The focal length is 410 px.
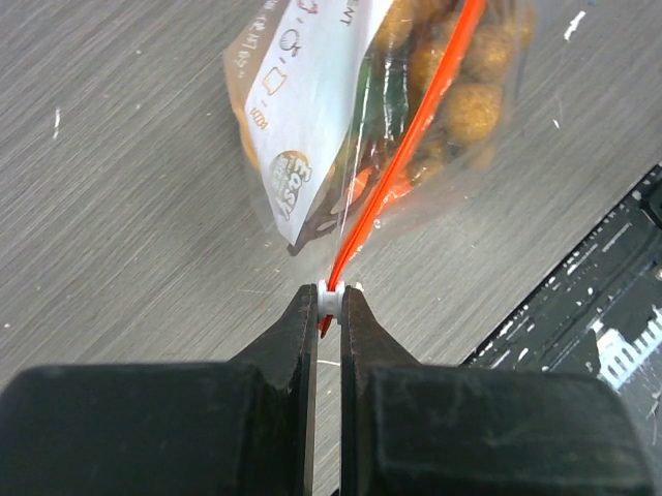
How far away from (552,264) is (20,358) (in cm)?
45.6

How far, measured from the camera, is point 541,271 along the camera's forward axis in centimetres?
37.2

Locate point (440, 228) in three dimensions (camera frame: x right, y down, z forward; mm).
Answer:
(96, -19, 356)

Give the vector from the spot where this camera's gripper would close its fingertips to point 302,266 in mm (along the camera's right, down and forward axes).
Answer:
(-22, -4, 190)

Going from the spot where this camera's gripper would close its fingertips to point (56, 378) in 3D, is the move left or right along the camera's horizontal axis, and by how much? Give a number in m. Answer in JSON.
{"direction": "left", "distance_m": 0.021}

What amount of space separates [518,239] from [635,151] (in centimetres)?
14.7

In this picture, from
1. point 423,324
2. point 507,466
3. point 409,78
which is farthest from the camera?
point 423,324

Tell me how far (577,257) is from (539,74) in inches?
6.77

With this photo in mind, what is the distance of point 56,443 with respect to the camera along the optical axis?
1.21 inches

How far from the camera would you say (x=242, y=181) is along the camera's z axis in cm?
32.9

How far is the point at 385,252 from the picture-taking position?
0.349 metres

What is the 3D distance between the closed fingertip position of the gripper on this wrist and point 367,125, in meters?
0.065

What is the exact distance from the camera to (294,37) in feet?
0.527

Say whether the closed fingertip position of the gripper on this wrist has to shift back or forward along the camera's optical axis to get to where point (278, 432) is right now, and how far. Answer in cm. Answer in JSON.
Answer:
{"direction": "back", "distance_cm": 9.6}

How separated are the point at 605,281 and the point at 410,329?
0.646 ft

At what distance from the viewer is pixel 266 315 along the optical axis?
1.103ft

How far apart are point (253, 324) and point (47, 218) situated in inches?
7.06

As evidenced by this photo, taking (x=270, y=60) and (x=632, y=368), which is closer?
(x=270, y=60)

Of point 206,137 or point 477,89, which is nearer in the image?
point 477,89

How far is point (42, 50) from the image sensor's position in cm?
30.4

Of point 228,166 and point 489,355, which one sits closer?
point 228,166

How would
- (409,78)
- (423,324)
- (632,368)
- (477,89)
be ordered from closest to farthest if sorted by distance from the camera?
(409,78)
(477,89)
(423,324)
(632,368)

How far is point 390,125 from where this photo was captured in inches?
5.94

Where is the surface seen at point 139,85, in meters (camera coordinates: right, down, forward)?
(-0.151, -0.130, 0.315)

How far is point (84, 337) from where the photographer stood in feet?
1.036

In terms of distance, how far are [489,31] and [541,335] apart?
29.4 centimetres

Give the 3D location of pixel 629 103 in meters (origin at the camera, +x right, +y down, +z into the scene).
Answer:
(0.282, -0.139, 0.379)
